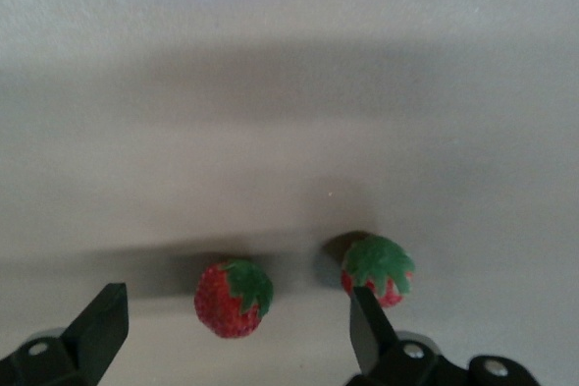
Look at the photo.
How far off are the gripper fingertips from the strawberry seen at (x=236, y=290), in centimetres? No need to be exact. 1 centimetre.
